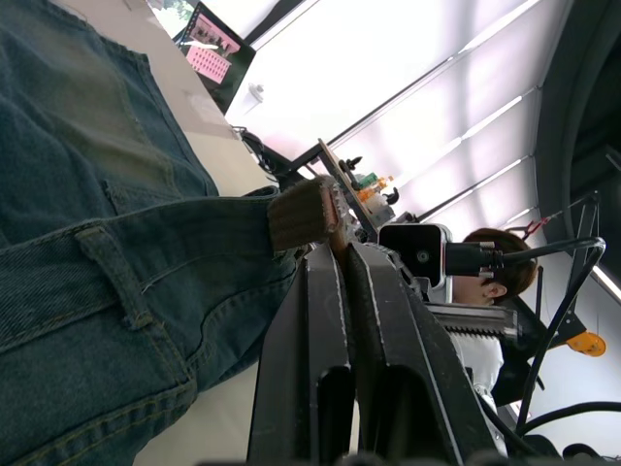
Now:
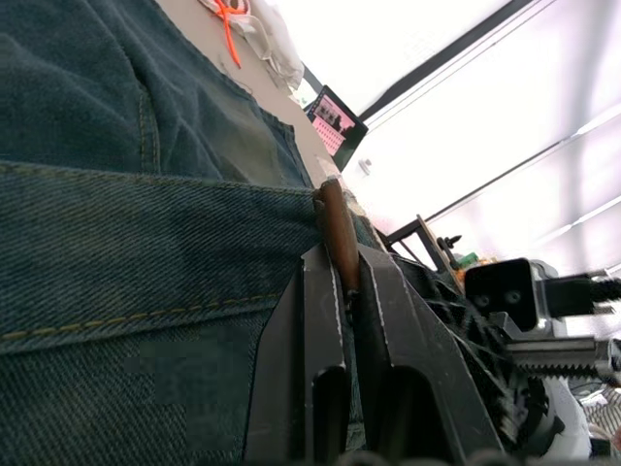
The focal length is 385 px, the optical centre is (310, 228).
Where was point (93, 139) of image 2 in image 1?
out of view
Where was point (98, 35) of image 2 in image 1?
out of view
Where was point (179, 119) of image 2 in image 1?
out of view
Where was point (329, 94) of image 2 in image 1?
[205, 13]
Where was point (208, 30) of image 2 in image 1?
out of view
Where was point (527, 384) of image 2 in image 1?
hidden
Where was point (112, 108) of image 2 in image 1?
out of view
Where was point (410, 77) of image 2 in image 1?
out of view
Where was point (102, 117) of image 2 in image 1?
out of view
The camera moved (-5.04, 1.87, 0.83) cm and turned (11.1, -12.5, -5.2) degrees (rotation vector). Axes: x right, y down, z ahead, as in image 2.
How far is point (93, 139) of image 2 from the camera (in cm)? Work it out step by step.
Same point in image 1: out of view, so can't triangulate
Depth by eye ≈ 16.8 cm
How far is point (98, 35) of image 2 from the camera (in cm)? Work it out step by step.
Same point in image 1: out of view, so can't triangulate
Depth by eye ≈ 21.9 cm
